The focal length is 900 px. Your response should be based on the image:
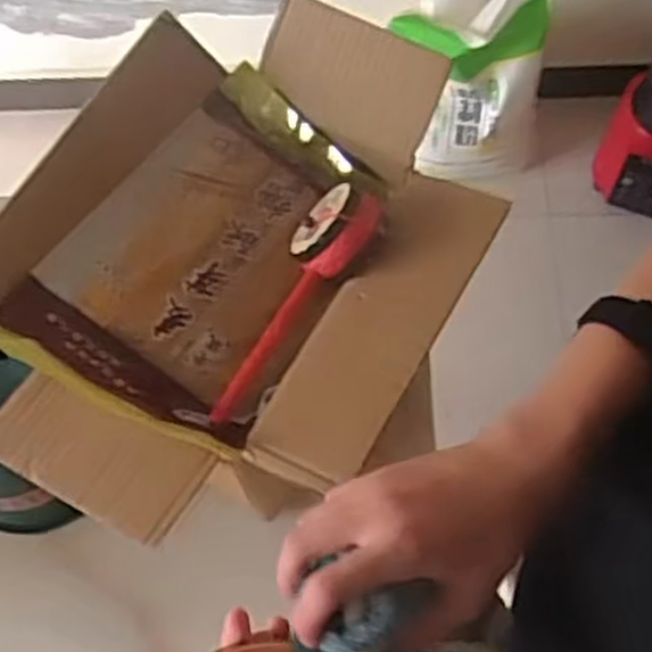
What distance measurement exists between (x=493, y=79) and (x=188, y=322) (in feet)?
3.67

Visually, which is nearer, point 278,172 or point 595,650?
point 595,650

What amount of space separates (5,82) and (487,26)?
976mm

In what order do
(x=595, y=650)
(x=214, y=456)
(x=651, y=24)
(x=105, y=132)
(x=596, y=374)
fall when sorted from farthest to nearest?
(x=651, y=24), (x=105, y=132), (x=214, y=456), (x=596, y=374), (x=595, y=650)

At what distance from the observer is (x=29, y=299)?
2.022ft

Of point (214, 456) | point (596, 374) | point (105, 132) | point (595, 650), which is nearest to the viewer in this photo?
point (595, 650)

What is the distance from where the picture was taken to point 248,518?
0.73 m

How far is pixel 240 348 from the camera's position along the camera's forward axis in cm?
63.1

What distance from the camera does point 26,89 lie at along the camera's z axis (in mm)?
1897

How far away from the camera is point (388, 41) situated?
66.2 centimetres

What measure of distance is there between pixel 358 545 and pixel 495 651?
131mm

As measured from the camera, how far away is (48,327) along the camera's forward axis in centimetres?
61.0

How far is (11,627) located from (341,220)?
420 millimetres

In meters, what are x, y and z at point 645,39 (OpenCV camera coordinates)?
(0.642, -0.574, 1.824)

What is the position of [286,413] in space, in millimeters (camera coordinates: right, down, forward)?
(-25, 56, 578)

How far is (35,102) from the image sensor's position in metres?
1.93

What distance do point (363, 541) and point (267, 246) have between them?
0.28m

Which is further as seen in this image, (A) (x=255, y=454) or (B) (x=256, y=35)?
(B) (x=256, y=35)

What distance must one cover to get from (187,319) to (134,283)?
0.04 m

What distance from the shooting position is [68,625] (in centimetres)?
71.4

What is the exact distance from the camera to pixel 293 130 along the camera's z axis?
0.71 m

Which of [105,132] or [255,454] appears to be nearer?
[255,454]

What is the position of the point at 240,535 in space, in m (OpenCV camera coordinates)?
(-0.070, 0.171, 0.729)
